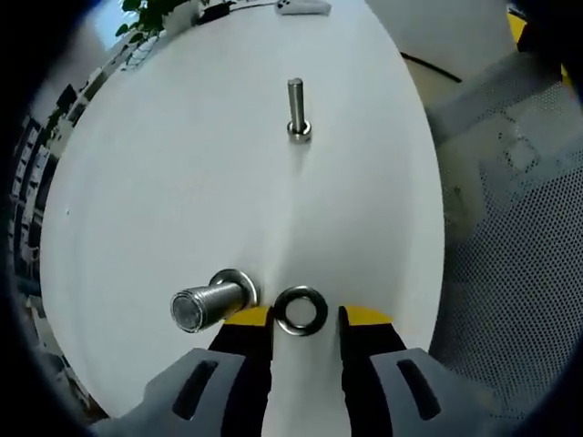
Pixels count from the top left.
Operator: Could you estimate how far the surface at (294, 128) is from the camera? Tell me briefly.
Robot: Depth: 14.1 centimetres.
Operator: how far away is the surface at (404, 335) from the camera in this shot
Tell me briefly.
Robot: Estimated at 11.9 centimetres.
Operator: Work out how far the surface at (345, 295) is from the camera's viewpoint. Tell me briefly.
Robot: Looks like 12.8 centimetres.
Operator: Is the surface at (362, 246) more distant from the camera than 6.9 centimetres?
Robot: Yes.
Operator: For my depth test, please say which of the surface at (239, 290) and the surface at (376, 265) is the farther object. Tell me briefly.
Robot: The surface at (376, 265).
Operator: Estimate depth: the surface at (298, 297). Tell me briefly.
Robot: Looks like 12.7 centimetres.
